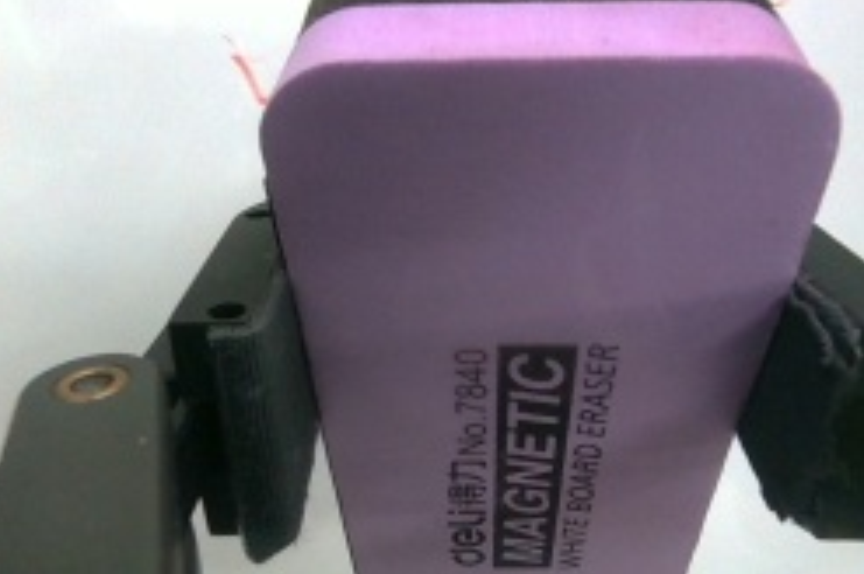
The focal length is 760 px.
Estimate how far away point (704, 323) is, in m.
0.09
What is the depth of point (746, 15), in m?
0.08
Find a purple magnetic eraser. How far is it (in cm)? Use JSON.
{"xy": [547, 162], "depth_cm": 7.7}
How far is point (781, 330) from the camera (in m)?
0.09
